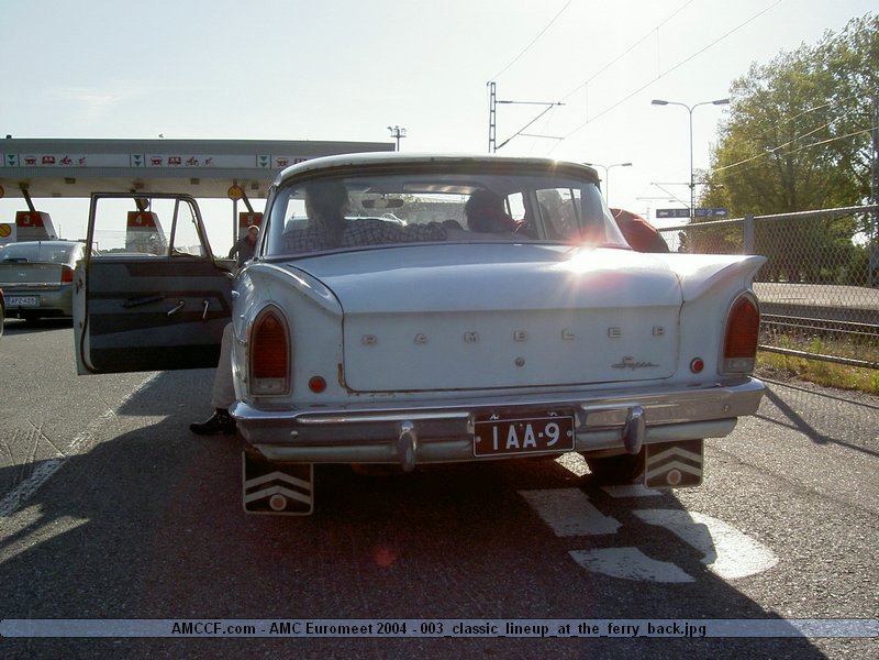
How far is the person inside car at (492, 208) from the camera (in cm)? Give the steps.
Edge pixels: (466, 222), (516, 222)
Physical span ≈ 25.4 cm
Span in the image = 516 - 466 = 50 px
Focal length ≈ 880 px
Depth = focal length × physical span / span in the image = 880 × 25.4 / 50 = 447.0 cm
